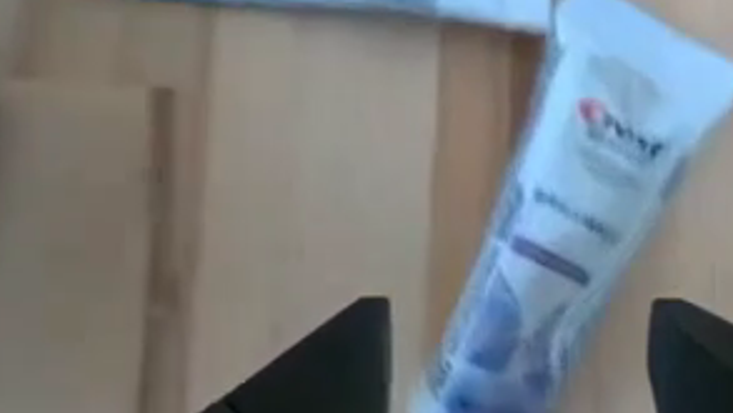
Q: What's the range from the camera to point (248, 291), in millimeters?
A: 155
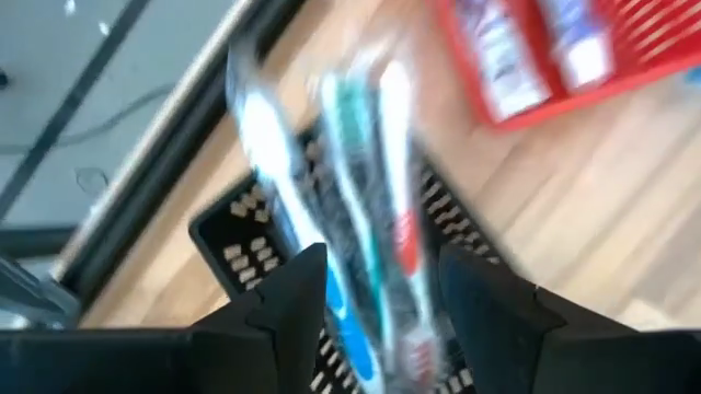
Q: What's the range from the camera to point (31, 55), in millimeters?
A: 1211
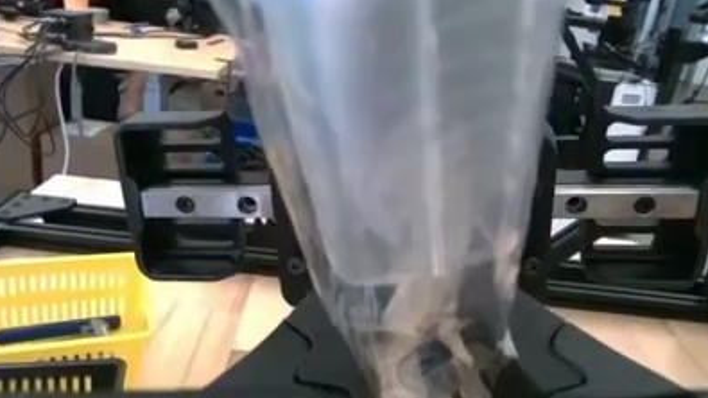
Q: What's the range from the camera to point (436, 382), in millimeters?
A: 76
